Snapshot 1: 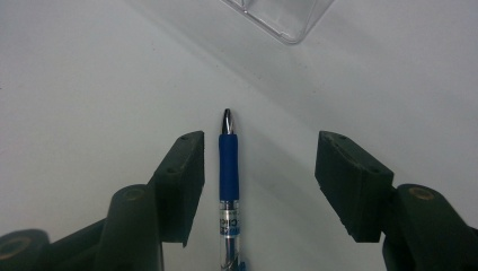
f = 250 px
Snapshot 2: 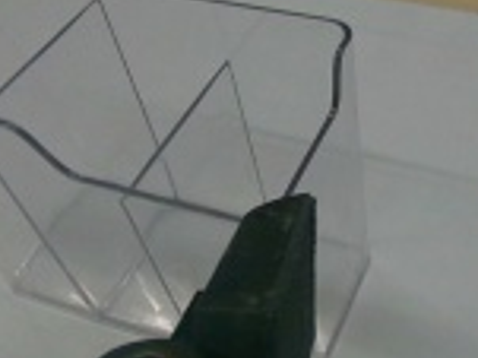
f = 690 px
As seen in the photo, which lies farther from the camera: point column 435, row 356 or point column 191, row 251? point column 435, row 356
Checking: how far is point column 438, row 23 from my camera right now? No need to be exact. approximately 34cm
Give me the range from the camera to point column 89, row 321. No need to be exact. approximately 26cm
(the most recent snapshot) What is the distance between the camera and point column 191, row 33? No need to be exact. approximately 22cm
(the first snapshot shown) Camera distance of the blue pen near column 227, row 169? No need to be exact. approximately 14cm
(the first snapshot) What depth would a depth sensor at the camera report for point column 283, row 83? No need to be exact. approximately 16cm
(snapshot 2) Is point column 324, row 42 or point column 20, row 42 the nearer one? point column 324, row 42
